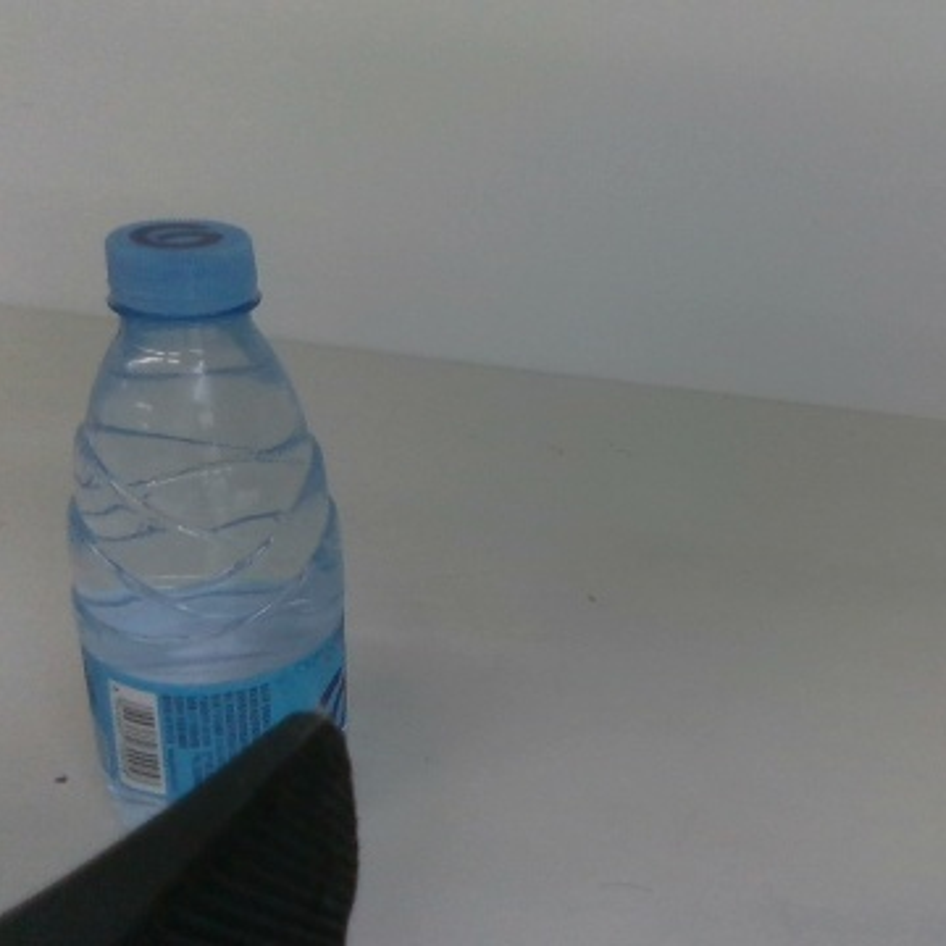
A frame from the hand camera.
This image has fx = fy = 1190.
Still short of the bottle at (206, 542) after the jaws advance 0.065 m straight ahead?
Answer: Yes
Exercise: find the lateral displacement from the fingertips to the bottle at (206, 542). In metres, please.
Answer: left by 0.112
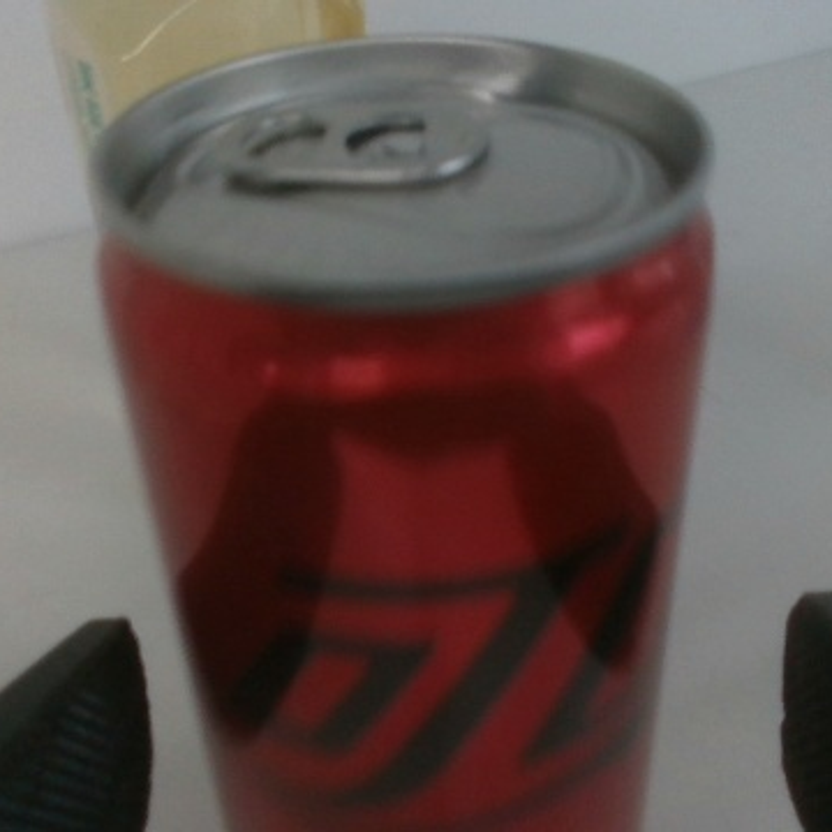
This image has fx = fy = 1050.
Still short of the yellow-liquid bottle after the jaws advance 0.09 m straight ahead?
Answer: Yes
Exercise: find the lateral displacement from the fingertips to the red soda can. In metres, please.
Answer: left by 0.011
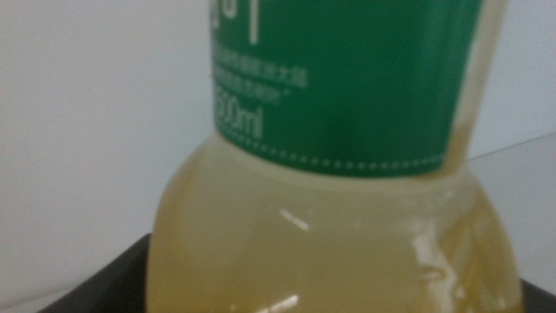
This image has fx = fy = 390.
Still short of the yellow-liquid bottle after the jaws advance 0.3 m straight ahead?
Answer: No
